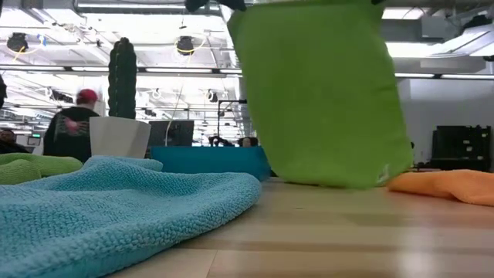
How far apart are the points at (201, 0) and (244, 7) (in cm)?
11.0
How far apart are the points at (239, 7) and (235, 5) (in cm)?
0.8
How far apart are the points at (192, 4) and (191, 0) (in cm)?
0.7
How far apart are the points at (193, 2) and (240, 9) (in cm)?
9.9
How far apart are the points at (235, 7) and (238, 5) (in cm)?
0.8
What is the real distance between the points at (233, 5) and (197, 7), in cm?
10.3
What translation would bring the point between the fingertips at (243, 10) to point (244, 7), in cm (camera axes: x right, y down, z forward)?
0.1, -0.4, -0.4
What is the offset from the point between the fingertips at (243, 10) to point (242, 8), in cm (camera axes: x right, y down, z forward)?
-0.1, 0.0, -0.6
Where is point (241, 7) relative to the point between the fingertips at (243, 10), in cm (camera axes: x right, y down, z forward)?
-0.3, -0.2, -0.7
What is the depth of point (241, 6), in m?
0.459
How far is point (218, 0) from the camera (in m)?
0.460
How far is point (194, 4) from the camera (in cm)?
48.8
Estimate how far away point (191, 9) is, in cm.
50.2
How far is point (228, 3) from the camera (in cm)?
45.7
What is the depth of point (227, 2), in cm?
45.7
